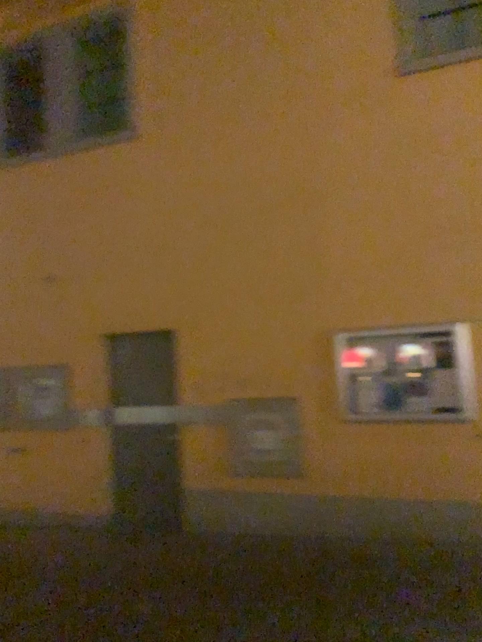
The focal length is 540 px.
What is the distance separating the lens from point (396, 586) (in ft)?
12.1

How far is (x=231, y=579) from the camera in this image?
407 cm

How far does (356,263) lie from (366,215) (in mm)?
434

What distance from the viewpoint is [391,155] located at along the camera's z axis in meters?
4.82

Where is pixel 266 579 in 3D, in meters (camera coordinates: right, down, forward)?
(0.19, 1.96, 4.01)

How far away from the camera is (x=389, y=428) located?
466 cm

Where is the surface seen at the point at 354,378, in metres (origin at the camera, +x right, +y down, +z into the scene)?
(1.00, 0.57, 4.78)

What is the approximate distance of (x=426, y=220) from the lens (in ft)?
15.3

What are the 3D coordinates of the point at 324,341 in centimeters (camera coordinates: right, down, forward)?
(76, 24, 491)

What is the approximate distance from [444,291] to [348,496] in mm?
1964

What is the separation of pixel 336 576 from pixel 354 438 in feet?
3.92

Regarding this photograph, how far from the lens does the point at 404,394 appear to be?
4629 millimetres

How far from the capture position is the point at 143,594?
3.93 metres

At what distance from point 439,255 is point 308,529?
2.66 meters

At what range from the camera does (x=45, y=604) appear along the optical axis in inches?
152

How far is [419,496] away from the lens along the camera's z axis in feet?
14.9
